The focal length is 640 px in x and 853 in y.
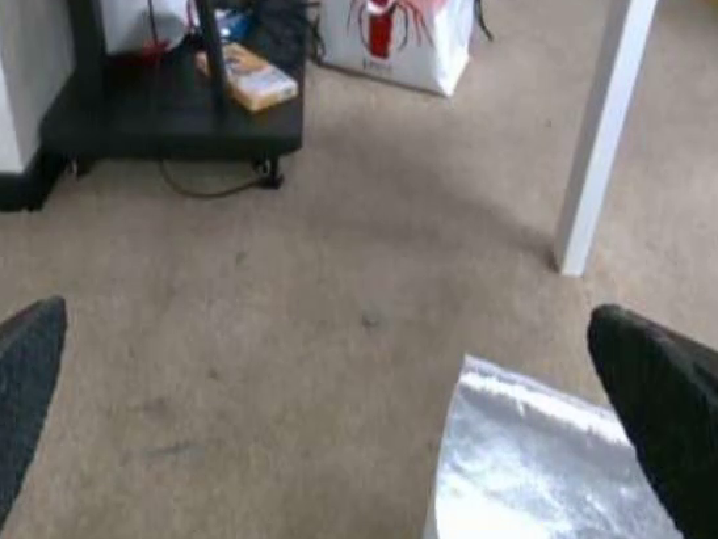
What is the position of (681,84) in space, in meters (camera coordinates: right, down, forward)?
(0.639, -0.277, 1.379)

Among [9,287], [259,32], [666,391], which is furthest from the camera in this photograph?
[259,32]

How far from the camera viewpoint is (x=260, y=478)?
0.63m

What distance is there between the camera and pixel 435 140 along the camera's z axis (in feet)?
3.79

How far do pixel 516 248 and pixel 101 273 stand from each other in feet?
1.91

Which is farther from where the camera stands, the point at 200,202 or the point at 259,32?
the point at 259,32

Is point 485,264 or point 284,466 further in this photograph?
point 485,264

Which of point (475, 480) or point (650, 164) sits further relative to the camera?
point (650, 164)

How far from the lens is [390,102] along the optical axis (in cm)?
124.2

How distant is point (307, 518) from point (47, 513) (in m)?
0.25

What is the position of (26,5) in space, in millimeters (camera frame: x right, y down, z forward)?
(-492, -295, 892)

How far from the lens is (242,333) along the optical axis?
30.53 inches

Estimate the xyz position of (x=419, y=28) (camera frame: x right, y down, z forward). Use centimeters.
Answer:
(10.8, -33.7, 122.2)

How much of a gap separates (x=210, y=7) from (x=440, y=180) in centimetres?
41.6

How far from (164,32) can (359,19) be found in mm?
382

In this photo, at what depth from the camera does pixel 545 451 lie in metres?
0.30

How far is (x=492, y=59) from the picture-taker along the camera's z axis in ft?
4.67

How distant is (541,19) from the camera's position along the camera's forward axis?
1.62 meters

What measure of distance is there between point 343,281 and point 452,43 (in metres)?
0.56

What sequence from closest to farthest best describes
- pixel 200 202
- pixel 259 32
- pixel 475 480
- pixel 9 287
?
pixel 475 480 < pixel 9 287 < pixel 200 202 < pixel 259 32

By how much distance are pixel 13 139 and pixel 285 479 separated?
57.4cm

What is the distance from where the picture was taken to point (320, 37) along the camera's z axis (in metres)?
1.31

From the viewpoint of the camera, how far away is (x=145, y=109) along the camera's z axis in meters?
0.99
